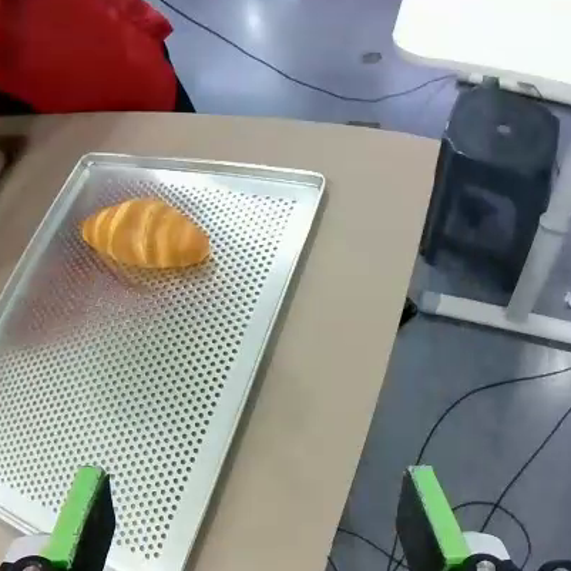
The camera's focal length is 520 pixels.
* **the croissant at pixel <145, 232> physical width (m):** 0.07
